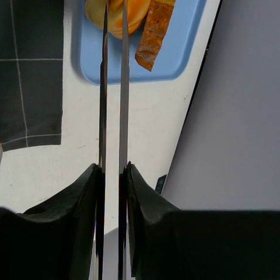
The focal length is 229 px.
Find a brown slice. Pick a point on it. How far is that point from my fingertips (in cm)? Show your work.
Where the fingertips would meet: pixel (112, 168), depth ~ 14.9 cm
Brown slice: pixel (154, 35), depth ~ 25.9 cm
Ahead = object depth - fingertip depth = 25.9 - 14.9 = 11.0 cm
Right of the fingertips ~ 4.3 cm
Down from the fingertips ~ -14.0 cm
Straight-line distance = sqrt(ahead**2 + right**2 + down**2) = sqrt(11.0**2 + 4.3**2 + (-14.0)**2) = 18.3 cm
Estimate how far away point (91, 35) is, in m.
0.278
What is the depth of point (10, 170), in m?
0.302
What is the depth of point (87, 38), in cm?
27.5
